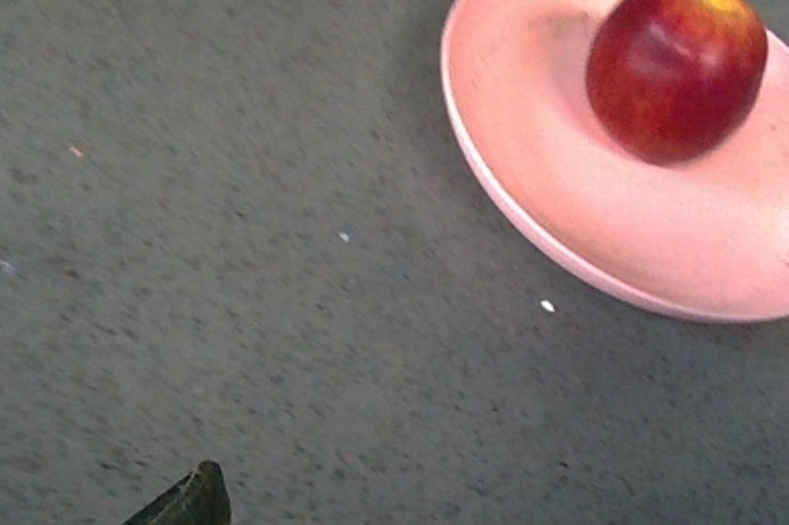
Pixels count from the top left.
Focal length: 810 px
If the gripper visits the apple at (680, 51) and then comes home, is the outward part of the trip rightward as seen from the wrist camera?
Yes
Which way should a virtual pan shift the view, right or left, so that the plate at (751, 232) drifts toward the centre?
Right
